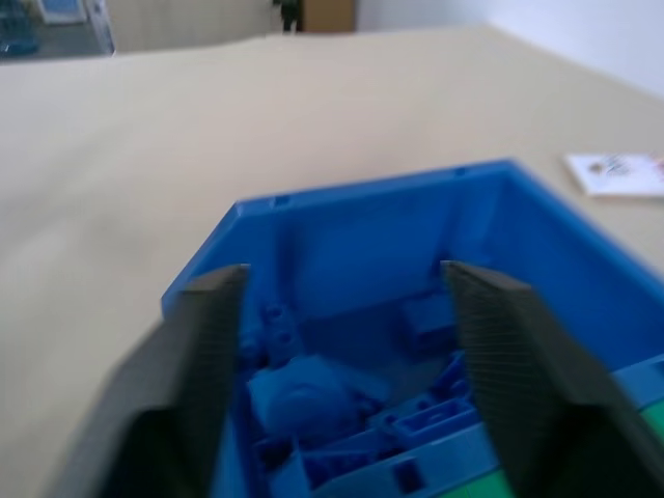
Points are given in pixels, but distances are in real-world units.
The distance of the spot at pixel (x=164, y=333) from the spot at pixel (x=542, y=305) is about 6.7 centimetres.
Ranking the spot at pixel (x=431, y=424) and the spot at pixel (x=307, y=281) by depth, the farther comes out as the spot at pixel (x=307, y=281).
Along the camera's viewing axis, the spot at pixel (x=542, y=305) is 7.3 centimetres out.
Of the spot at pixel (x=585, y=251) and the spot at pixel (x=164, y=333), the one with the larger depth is the spot at pixel (x=585, y=251).
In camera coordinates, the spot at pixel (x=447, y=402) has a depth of 16.6 centimetres.
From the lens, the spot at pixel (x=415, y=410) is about 16.7 centimetres away.
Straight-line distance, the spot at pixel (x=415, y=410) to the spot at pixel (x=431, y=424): 1.5 centimetres.
